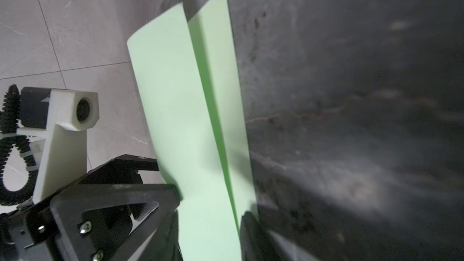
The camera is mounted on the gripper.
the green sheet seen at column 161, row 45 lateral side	left
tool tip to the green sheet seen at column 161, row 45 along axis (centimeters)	5.6
